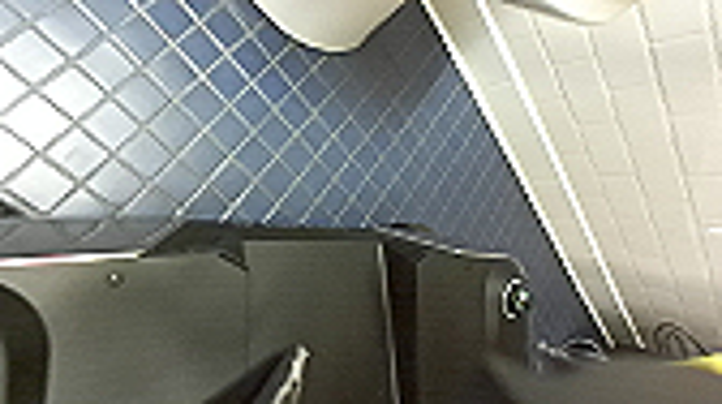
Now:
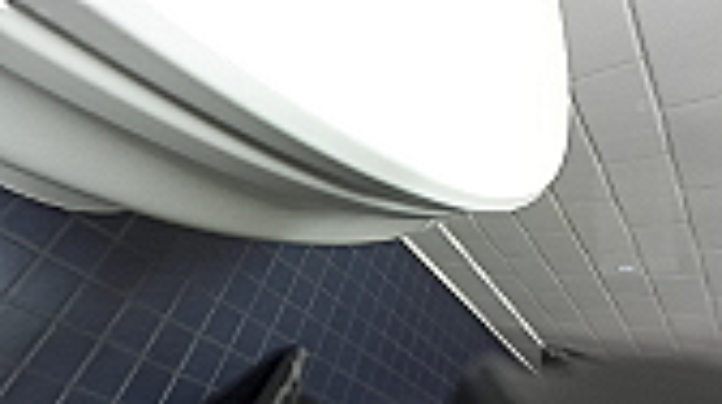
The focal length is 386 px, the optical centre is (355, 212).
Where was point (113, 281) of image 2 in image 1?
[307, 98]
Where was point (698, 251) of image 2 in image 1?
out of view
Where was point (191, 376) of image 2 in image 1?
[342, 185]
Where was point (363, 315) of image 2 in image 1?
[461, 197]
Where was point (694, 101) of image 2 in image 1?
out of view
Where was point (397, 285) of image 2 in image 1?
[492, 186]
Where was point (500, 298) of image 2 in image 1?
[582, 223]
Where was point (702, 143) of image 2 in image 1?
out of view
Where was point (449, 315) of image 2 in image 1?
[529, 231]
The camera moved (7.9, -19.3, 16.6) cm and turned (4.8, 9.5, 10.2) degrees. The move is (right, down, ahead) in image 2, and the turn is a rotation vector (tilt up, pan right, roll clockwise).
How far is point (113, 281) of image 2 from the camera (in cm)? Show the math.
In image 1: (307, 98)
Lens distortion: small
Without the rotation = (307, 98) rotated by (-4.8, -9.5, -10.2) degrees = (225, 145)
Shift in y = 145 − 281 = -136 px
Pixels from centre = 145 − 212 = -67 px
Depth = (focal length × move down − pixels from centre × move ahead) / shift = (386 × (-19.3) − (-67) × 16.6) / (-136) = (-7449.8 − (-1112.2)) / (-136) = -6337.6 / (-136) = 46.6 cm
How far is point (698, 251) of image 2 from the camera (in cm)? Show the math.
In image 1: out of view, so can't triangulate
Depth ≈ 62.6 cm
